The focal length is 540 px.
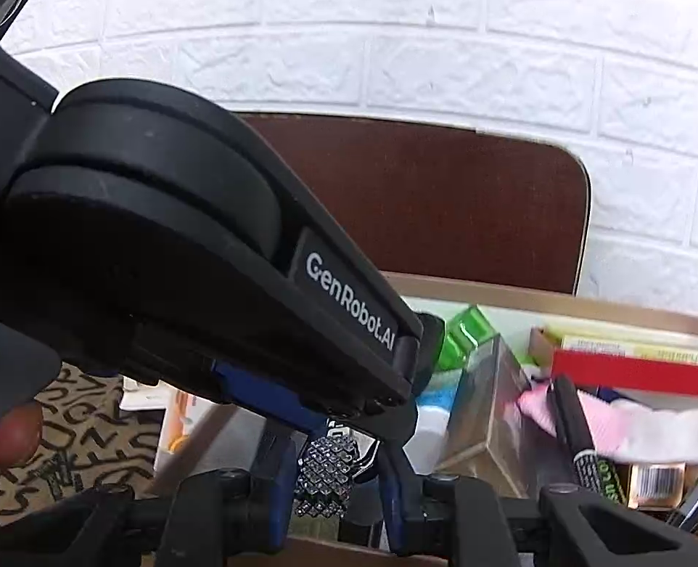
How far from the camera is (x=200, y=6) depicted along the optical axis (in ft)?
1.54

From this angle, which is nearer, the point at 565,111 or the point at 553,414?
the point at 553,414

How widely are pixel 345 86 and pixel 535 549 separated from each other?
0.43 meters

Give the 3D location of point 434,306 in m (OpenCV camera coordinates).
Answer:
(0.060, 0.015, 0.377)

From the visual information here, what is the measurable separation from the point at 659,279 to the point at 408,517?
1.332 feet

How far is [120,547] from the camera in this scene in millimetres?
73

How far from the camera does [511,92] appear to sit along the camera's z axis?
1.353 feet

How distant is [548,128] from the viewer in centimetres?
41.0

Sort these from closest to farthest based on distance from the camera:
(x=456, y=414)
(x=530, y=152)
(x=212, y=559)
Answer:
(x=212, y=559) < (x=456, y=414) < (x=530, y=152)

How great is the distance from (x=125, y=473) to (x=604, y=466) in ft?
0.94

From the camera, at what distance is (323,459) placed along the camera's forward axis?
136 millimetres

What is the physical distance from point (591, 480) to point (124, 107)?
0.669 feet

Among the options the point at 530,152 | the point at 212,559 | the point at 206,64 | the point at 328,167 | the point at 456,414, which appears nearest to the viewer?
the point at 212,559

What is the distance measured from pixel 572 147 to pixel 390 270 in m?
0.18

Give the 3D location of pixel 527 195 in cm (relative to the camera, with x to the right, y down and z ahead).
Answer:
(13.2, -6.6, 38.1)

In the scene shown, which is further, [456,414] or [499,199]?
[499,199]

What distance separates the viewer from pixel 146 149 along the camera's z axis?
2.43 inches

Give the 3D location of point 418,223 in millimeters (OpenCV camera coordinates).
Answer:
(53, -47, 412)

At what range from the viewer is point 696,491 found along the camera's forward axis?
0.18 metres

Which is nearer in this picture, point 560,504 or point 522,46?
point 560,504

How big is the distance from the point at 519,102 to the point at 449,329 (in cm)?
20.9

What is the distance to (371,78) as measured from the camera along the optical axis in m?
0.44

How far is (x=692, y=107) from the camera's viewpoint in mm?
368
